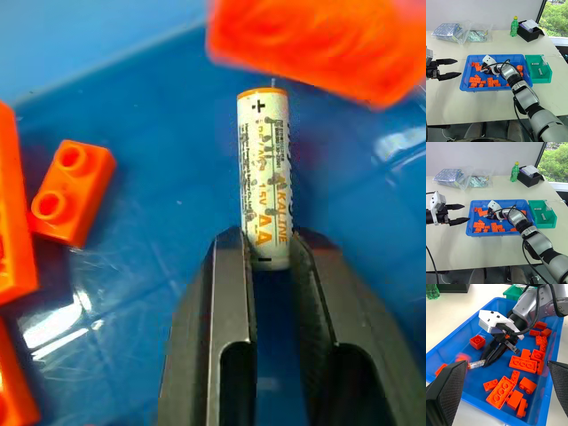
Question: what depth is the battery seen at (263,173) at
[A] 4.8 centimeters
[B] 9.8 centimeters
Answer: B

Question: how far pixel (182,329) from the battery seen at (263,173)
[A] 5.0 centimeters
[B] 2.5 centimeters
Answer: A

Question: What's the depth of pixel (128,290) in this frame?
[A] 7.5 centimeters
[B] 5.2 centimeters
[C] 3.6 centimeters
[D] 10.7 centimeters
Answer: D

Question: Tell me how far into the scene pixel (68,338) sits, measured from the camera.
[A] 18.0 centimeters
[B] 3.4 centimeters
[C] 10.3 centimeters
[D] 5.9 centimeters
Answer: C

Question: For pixel (182,329) and pixel (135,408), whose distance to the camera is larger?
[A] pixel (135,408)
[B] pixel (182,329)
Answer: A

